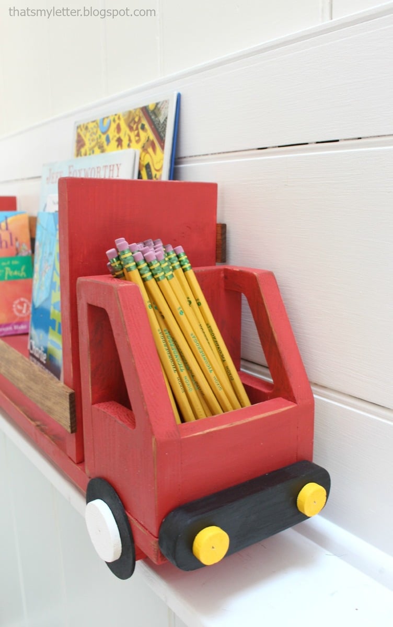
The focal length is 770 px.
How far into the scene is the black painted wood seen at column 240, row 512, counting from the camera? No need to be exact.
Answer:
The black painted wood seen at column 240, row 512 appears at a camera distance of 57 cm.
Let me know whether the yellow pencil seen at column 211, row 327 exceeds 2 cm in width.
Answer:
no
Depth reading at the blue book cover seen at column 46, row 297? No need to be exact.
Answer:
The blue book cover seen at column 46, row 297 has a depth from the camera of 81 cm.
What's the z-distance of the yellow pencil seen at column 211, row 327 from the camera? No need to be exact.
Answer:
The depth of the yellow pencil seen at column 211, row 327 is 66 cm.
